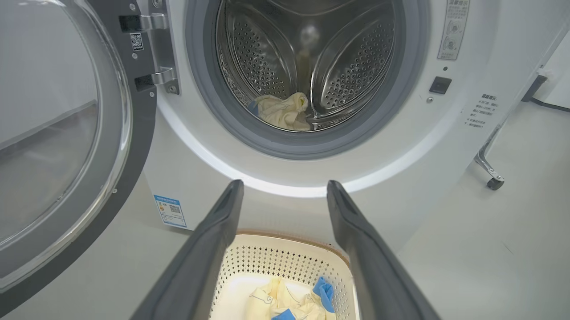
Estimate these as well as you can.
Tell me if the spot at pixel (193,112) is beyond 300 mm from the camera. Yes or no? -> Yes
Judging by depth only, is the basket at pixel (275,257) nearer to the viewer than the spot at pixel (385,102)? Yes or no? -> No
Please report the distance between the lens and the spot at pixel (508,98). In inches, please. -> Approximately 10.6 in
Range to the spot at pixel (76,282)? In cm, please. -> Approximately 44.8 cm
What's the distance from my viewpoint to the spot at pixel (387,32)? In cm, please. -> Approximately 29.1 cm
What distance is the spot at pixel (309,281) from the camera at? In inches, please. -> Approximately 19.4 in
